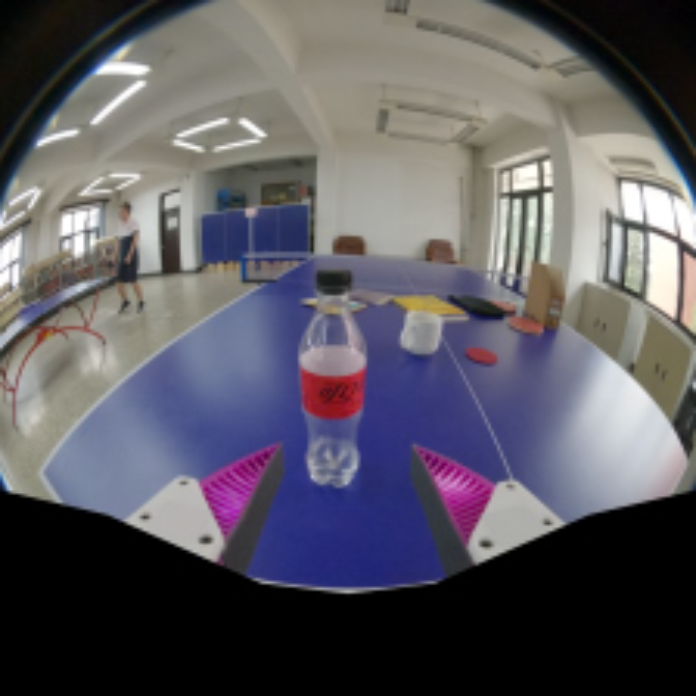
Which would the camera see as farther away: the person or the spot at (579, 318)? If something is missing from the image, reply "None".
the person
What's the distance to the spot at (194, 430) from the camera position?
36.4 centimetres
What is the depth value of the spot at (427, 374)?
55.8 centimetres
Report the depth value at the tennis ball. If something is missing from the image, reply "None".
None
Give the pixel coordinates of a pale cup. If something is missing from the image, reply "None".
(421, 327)
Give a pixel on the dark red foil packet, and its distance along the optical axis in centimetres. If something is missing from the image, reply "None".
None
